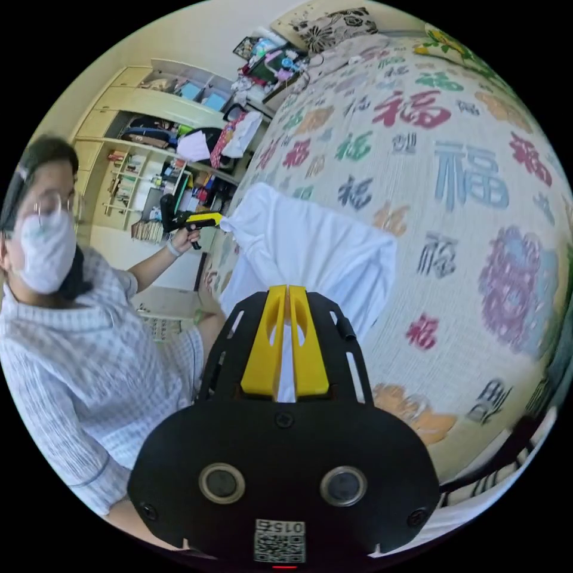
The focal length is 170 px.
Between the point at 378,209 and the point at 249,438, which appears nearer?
the point at 249,438

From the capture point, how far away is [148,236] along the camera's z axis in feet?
5.744

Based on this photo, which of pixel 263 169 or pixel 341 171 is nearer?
pixel 341 171

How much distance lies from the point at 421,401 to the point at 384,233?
0.272 meters

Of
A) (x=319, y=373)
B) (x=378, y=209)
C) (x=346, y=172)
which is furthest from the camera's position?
(x=346, y=172)

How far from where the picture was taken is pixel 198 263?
2.883 metres

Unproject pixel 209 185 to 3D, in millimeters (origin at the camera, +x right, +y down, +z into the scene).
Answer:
(-1070, -1444, 1875)

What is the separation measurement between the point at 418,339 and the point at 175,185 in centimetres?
271.9

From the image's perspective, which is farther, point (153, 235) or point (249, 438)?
point (153, 235)

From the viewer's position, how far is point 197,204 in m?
2.164

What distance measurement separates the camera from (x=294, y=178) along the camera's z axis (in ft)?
1.512

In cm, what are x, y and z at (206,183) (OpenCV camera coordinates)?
(-109.7, -146.1, 184.7)

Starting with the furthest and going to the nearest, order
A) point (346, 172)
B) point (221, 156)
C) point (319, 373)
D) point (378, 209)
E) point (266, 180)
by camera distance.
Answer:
point (221, 156)
point (266, 180)
point (346, 172)
point (378, 209)
point (319, 373)

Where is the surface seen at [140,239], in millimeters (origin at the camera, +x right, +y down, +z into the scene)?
(-1988, -710, 1684)

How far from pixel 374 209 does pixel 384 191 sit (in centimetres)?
4.1

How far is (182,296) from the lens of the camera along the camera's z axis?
8.769 feet

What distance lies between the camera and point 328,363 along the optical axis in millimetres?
67

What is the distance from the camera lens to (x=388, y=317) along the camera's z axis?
0.232 metres

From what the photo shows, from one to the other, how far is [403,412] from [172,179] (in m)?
2.926

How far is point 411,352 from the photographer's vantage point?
0.196 meters

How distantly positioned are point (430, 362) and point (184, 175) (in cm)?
280.6

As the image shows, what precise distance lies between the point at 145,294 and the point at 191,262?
101.6 cm

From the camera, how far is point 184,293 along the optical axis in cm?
279.5
